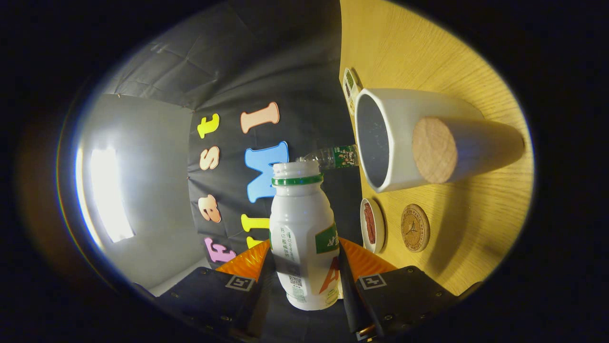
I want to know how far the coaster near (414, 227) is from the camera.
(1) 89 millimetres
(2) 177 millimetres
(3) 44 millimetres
2
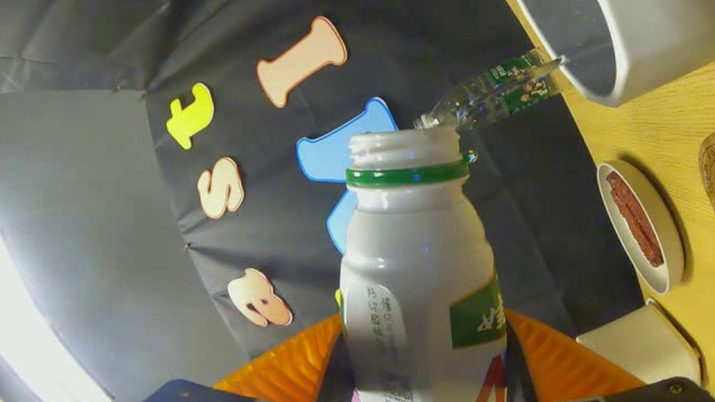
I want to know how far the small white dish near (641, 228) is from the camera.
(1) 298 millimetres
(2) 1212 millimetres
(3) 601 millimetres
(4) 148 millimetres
1
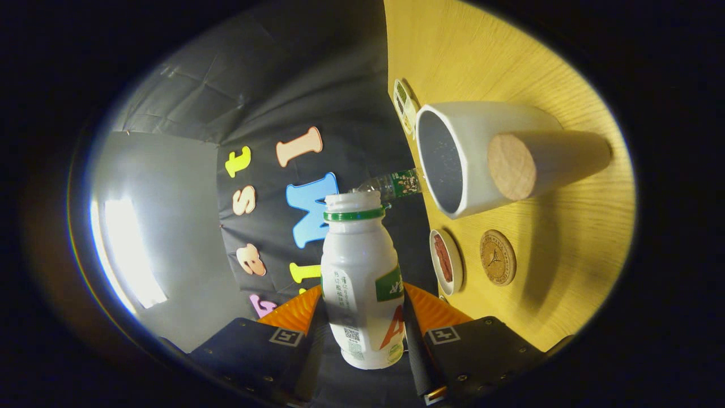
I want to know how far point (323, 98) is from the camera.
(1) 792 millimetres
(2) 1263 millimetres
1
